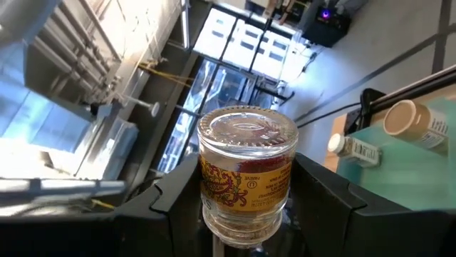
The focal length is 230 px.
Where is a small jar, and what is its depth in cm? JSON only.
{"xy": [353, 150], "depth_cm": 50.1}
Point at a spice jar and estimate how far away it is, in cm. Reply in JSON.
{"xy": [415, 124], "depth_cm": 32.7}
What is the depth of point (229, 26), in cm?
436.3
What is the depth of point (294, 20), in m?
3.543
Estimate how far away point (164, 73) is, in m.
3.985
